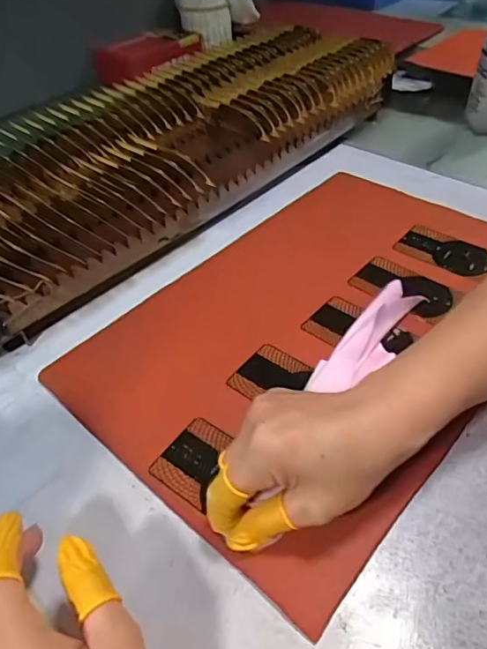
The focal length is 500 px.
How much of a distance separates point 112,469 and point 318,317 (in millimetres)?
191

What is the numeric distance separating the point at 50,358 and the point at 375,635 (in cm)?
29.0

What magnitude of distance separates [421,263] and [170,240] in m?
0.23

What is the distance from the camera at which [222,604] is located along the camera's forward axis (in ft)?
0.88

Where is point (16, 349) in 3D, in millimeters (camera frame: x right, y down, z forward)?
(-184, 20, 416)

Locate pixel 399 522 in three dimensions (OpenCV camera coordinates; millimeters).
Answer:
(90, 113, 290)

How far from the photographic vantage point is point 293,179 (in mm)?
574

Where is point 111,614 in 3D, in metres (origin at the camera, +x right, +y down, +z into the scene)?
(-0.055, 0.120, 0.216)

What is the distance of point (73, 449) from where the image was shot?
34.5 cm

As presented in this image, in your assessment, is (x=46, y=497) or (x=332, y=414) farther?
(x=46, y=497)

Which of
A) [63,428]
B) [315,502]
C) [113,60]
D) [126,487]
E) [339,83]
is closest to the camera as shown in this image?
[315,502]

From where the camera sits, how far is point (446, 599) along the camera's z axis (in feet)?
0.86

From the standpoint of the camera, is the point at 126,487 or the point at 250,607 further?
the point at 126,487

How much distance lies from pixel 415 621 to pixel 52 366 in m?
0.29

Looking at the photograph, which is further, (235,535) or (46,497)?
(46,497)

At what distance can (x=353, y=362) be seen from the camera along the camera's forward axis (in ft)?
1.14

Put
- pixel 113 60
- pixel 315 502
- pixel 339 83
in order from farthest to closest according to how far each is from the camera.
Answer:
pixel 113 60 > pixel 339 83 > pixel 315 502

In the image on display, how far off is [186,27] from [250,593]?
3.212 feet

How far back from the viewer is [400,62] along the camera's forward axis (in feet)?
2.56

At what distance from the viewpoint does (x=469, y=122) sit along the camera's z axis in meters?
0.64

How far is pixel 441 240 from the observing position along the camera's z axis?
1.535 feet

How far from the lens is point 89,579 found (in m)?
0.23

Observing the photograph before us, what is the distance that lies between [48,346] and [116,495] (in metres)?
0.15
